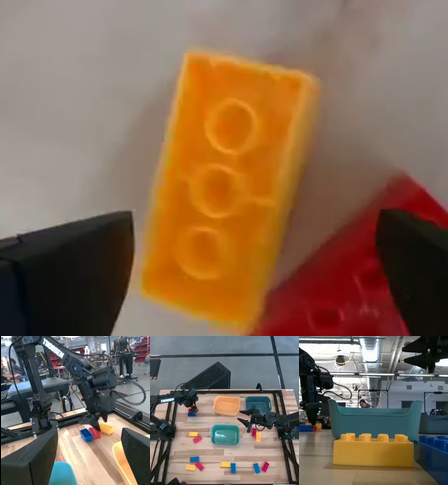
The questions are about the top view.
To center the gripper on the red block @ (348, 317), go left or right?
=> Looks like right.
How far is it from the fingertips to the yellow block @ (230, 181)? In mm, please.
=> I'd put it at 14 millimetres.
